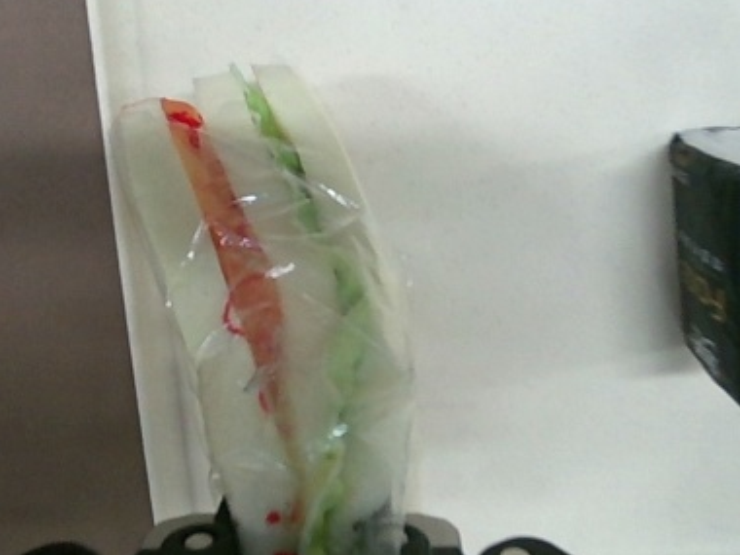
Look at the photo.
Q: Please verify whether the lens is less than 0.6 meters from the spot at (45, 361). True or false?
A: True.
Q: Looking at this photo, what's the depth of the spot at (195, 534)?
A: Around 12.3 centimeters.
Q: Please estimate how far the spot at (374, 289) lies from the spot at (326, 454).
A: Around 3.6 centimeters.
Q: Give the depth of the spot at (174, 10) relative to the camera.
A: Around 23.2 centimeters.
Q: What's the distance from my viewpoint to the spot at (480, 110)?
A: Around 24.3 centimeters.
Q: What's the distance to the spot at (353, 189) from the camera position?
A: Around 17.5 centimeters.
